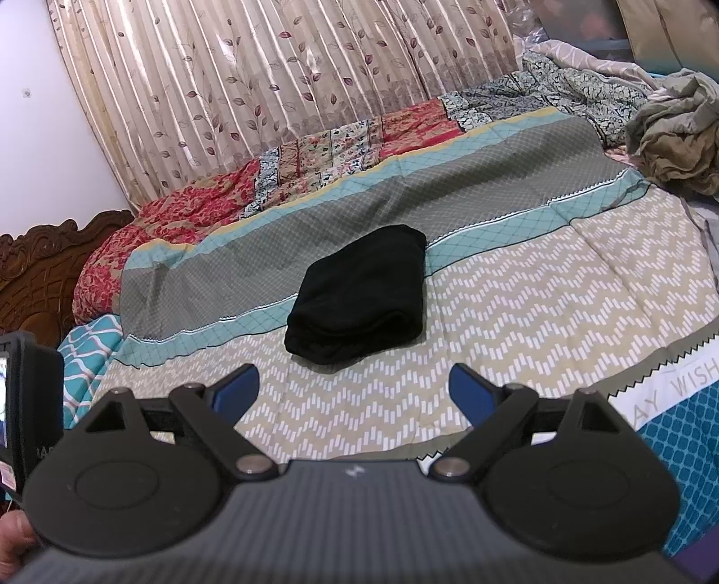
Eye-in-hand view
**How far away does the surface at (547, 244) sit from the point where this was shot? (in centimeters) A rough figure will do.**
42 cm.

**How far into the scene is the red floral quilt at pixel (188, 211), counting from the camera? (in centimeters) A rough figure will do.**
112 cm.

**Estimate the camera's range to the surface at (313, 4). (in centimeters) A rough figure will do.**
97 cm.

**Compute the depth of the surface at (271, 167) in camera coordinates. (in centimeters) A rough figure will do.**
109 cm.

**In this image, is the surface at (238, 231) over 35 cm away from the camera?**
Yes.

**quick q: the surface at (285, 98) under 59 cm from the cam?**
No.

